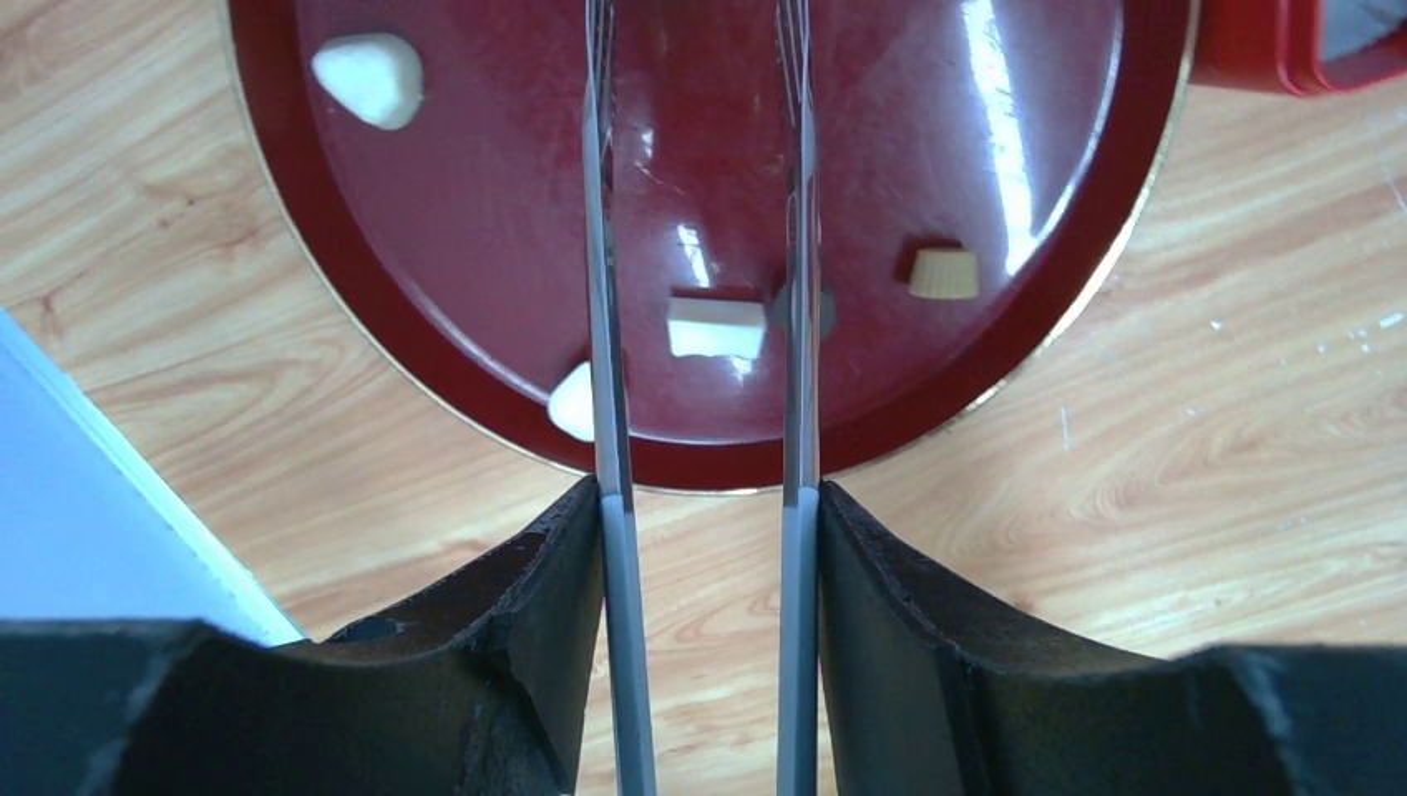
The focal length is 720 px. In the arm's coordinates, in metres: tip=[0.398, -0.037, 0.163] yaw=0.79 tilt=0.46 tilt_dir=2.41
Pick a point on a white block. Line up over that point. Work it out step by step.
White block: pixel (369, 75)
Spot straight below the gripper: (720, 295)
Gap right in the picture ≈ -0.116 m
Gap up in the picture ≈ 0.077 m
Picture right, in the arm's axes = (cos(yaw), sin(yaw)) = (cos(0.79), sin(0.79)) = (0.704, 0.710)
Picture up, in the arm's axes = (-sin(yaw), cos(yaw)) = (-0.710, 0.704)
Move = gap right × picture right + gap up × picture up = -0.116 × (0.704, 0.710) + 0.077 × (-0.710, 0.704) = (-0.136, -0.028) m
New position = tip + move = (0.398, -0.037) + (-0.136, -0.028) = (0.262, -0.065) m
Length of the move = √((-0.136)² + (-0.028)²) = 0.139 m
Already lined up (within 0.02 m)? 0.139 ≥ 0.02, so no
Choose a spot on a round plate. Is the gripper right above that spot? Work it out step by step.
Round plate: pixel (999, 100)
Spot straight below the gripper: (720, 295)
Gap right in the picture ≈ 0.097 m
Gap up in the picture ≈ 0.073 m
Picture right, in the arm's axes = (cos(yaw), sin(yaw)) = (cos(0.79), sin(0.79)) = (0.704, 0.710)
Picture up, in the arm's axes = (-sin(yaw), cos(yaw)) = (-0.710, 0.704)
Move = gap right × picture right + gap up × picture up = 0.097 × (0.704, 0.710) + 0.073 × (-0.710, 0.704) = (0.016, 0.120) m
New position = tip + move = (0.398, -0.037) + (0.016, 0.120) = (0.414, 0.083) m
Length of the move = √(0.016² + 0.120²) = 0.121 m
Lined up (within 0.02 m)? 0.121 ≥ 0.02, so no
